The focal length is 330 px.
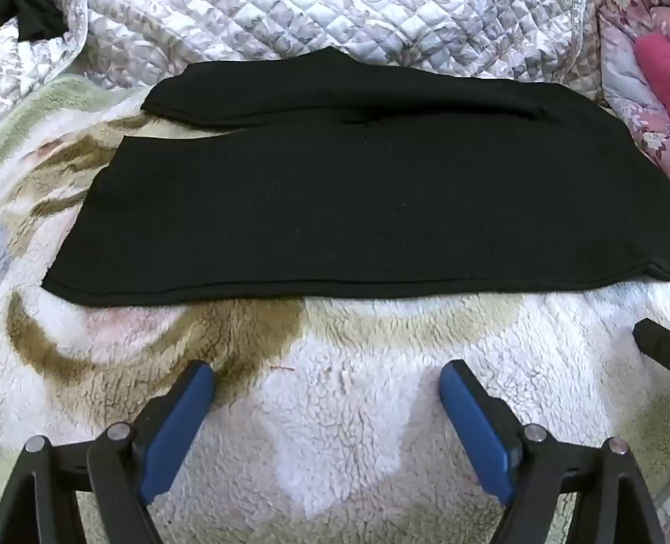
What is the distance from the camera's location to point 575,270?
143mm

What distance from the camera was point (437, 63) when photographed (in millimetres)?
382

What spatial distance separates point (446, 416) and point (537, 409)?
0.04 m

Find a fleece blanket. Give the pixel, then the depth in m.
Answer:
(340, 418), 0.105 m

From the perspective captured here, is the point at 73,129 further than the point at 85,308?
Yes

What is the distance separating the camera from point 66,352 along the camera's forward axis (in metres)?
0.12

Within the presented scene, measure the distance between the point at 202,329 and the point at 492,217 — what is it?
157 millimetres

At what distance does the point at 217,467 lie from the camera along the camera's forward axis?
91 millimetres

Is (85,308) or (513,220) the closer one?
(85,308)

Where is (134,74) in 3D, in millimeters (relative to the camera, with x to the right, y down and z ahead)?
(-286, -286, 344)

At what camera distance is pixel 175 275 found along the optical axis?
14.1 cm

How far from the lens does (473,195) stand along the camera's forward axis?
17.6cm

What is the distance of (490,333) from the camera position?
125 millimetres

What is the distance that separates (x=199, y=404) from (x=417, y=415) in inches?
2.95

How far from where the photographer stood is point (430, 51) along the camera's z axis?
36.4 cm

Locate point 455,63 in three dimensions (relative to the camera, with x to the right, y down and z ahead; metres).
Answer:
(0.177, -0.302, 0.382)

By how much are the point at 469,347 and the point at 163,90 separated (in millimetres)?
319

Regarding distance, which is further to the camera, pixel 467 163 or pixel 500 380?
pixel 467 163
